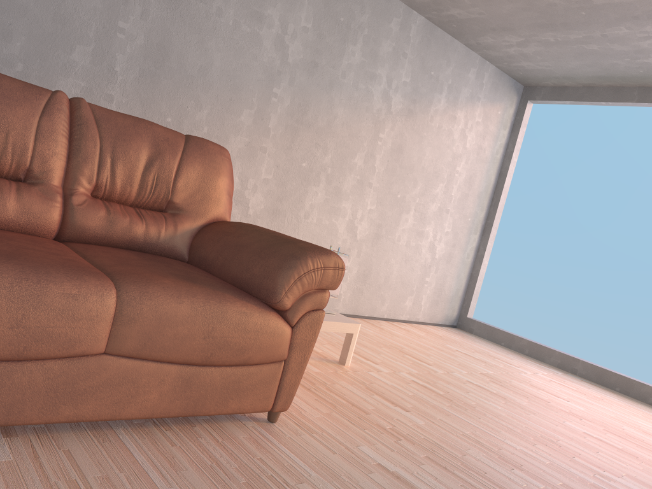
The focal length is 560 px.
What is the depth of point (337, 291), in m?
3.109
